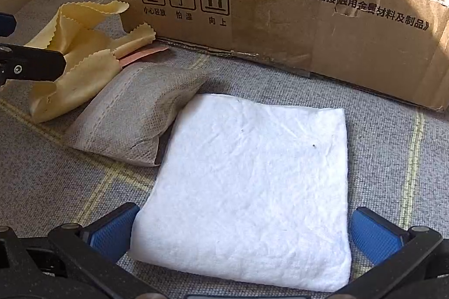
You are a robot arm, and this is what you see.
Moving the grey pouch which way, right or left, would make it more off-centre in the picture?
Left
Suppose a sheet of paper hides the photo's left half. Would most of the cardboard box near (302, 26) be hidden?
No
After the wrist spins the camera 180 degrees about its viewing axis, where does the grey pouch appear, left or right?
Right
